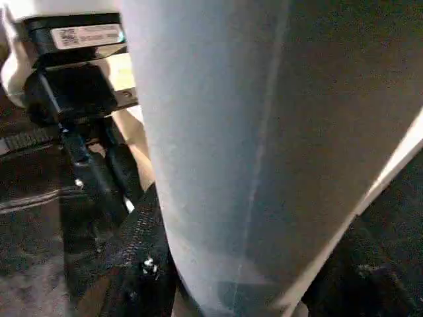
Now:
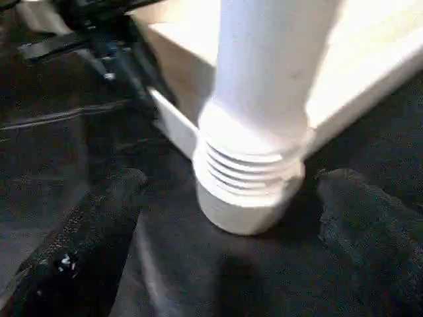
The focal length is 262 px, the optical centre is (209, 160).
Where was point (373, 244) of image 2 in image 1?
on the gripper
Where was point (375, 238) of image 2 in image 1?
on the gripper
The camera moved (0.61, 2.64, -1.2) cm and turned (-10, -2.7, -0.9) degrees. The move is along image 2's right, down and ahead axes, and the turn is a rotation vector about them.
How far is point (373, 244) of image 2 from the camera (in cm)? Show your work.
Same point in image 1: it moves with the camera, so can't triangulate
Depth by eye ≈ 8.1 cm
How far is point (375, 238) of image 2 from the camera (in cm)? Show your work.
Same point in image 1: it moves with the camera, so can't triangulate
Depth by eye ≈ 8.0 cm
